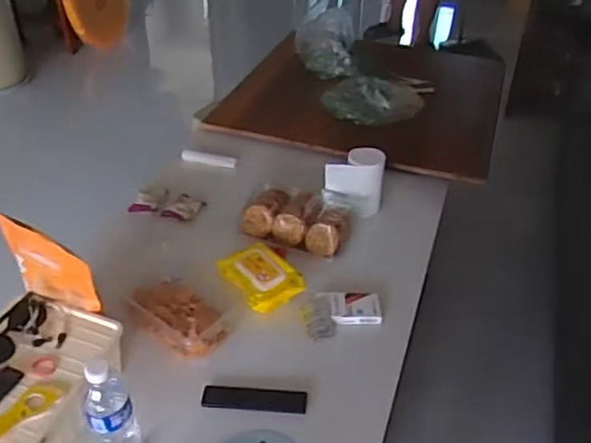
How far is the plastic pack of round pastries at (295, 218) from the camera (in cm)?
129.8
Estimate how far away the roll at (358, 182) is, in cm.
131.4
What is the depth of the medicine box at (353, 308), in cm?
113.5
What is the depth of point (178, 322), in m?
1.054
